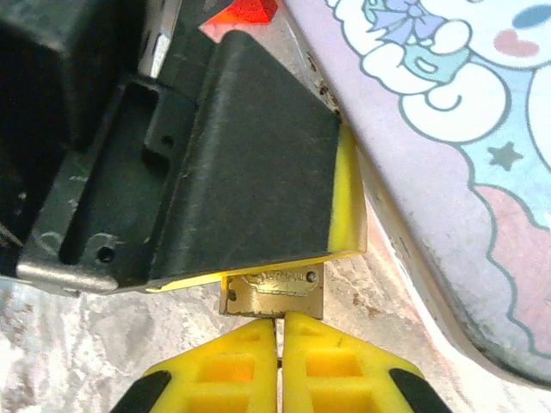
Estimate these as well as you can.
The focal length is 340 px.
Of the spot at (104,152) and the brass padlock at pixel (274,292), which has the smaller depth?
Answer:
The spot at (104,152), it seems.
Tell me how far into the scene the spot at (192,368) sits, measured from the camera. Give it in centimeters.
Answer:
I'd estimate 6.5 cm.
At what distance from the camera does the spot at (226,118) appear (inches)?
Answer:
About 2.8 in.
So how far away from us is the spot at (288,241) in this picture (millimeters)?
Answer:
Maybe 69 mm.
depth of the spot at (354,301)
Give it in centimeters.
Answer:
The spot at (354,301) sits about 13.3 cm away.
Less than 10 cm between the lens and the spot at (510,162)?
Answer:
yes
